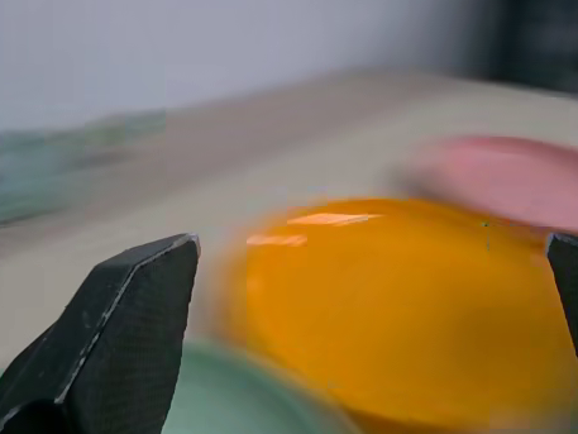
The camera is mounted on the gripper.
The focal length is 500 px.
closer to viewer the spot at column 573, row 6 vs the spot at column 334, row 223: The spot at column 334, row 223
straight-line distance the spot at column 573, row 6 to the spot at column 138, row 313: 109 centimeters
the spot at column 277, row 403 depth estimate: 21 centimeters
closer to viewer the spot at column 138, row 313 vs the spot at column 17, row 217: The spot at column 138, row 313
